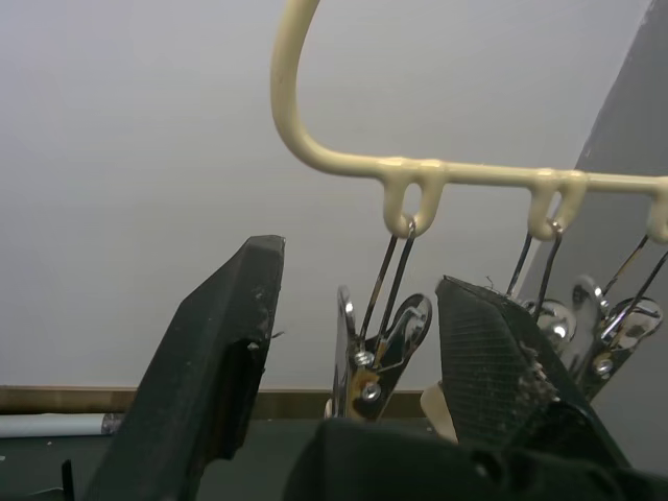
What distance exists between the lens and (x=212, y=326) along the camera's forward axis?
6.5 centimetres

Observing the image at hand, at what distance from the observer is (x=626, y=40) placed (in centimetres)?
79.1

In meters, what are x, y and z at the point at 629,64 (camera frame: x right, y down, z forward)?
(0.577, -0.364, 0.786)

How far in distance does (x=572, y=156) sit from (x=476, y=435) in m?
0.964

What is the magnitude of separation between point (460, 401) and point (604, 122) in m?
1.000

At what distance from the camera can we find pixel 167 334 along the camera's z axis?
0.067 m

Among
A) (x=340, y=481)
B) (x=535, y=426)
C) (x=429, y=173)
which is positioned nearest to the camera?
(x=340, y=481)

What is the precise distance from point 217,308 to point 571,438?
5.9cm

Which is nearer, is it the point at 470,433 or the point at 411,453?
the point at 411,453

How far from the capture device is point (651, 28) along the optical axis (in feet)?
2.424

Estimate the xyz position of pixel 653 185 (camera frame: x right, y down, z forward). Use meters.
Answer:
(0.141, -0.029, 0.177)

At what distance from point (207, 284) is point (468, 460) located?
5.3 centimetres

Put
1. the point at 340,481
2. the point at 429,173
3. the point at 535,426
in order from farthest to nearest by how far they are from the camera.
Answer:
the point at 429,173
the point at 535,426
the point at 340,481

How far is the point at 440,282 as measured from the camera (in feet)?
0.353

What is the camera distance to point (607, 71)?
0.811 metres

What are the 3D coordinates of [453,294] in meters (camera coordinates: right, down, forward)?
(0.029, 0.011, 0.099)

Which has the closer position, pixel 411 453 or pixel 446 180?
pixel 411 453

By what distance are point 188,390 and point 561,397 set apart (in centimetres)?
5.5

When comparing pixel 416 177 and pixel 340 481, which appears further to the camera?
pixel 416 177

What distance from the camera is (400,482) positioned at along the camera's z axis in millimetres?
40

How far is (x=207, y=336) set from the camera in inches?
2.50

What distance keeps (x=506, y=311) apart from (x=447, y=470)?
4.5cm

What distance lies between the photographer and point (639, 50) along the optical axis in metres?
0.765
